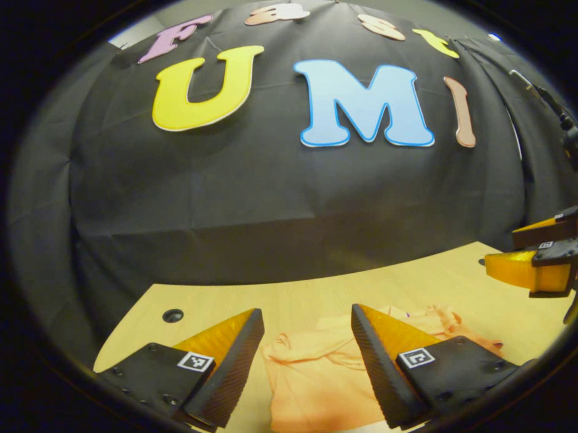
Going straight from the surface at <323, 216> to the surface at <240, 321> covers 39.1cm.
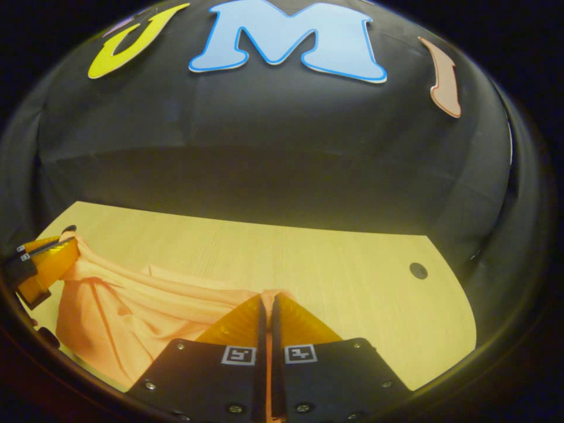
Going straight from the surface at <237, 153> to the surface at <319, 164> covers 14.5cm.
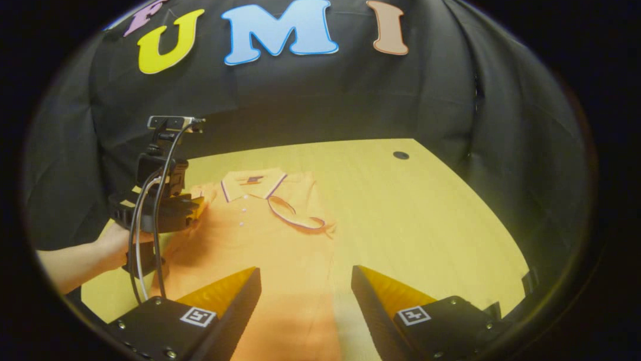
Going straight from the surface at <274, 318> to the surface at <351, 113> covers 65.9cm.
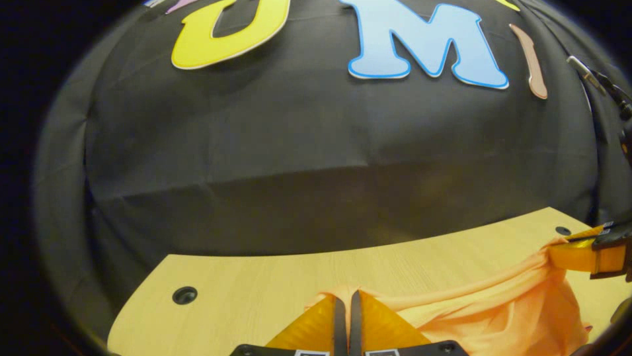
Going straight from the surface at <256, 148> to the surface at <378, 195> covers 24.4cm.
